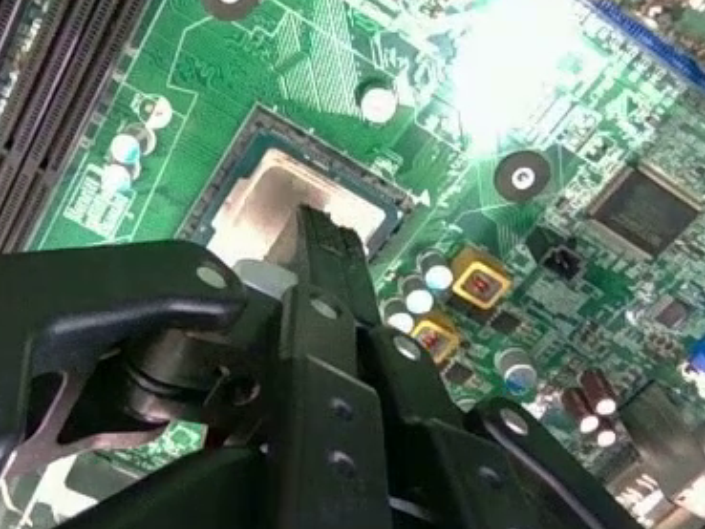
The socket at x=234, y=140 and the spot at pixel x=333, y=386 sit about 0.084 m from each other.
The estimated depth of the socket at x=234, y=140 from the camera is 0.165 m.
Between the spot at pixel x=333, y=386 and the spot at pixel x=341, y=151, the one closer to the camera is the spot at pixel x=333, y=386.
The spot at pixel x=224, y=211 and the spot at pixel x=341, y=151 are 0.029 m apart.
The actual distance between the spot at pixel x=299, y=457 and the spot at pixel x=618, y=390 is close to 0.149 m.
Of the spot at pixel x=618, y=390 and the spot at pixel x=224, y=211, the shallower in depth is the spot at pixel x=224, y=211.
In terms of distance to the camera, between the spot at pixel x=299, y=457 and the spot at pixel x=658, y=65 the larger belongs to the spot at pixel x=658, y=65.
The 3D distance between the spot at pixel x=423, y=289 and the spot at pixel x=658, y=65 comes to 0.067 m.
